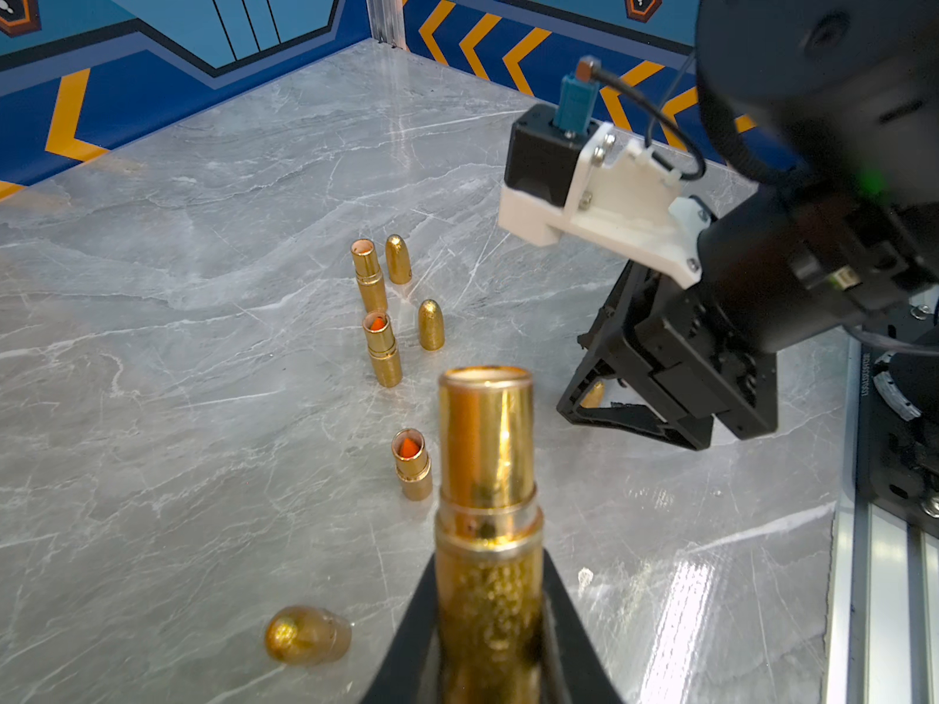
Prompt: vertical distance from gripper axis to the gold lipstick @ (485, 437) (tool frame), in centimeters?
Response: up 4.8 centimeters

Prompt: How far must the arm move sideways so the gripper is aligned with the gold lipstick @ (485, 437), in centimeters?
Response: left 0.1 centimeters

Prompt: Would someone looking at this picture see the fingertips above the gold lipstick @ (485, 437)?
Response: no

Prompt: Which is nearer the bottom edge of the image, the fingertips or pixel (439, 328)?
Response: the fingertips

